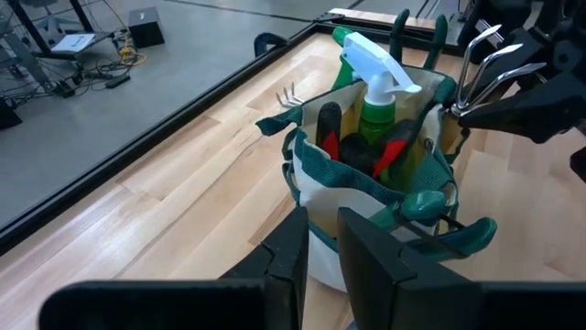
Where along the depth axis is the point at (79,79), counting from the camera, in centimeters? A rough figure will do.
252 cm
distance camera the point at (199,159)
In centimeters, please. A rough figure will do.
42 cm
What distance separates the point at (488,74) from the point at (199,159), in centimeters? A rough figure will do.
35 cm
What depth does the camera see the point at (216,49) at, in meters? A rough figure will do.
2.78 m
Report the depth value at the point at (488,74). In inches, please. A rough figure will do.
9 in
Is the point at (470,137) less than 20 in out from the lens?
yes
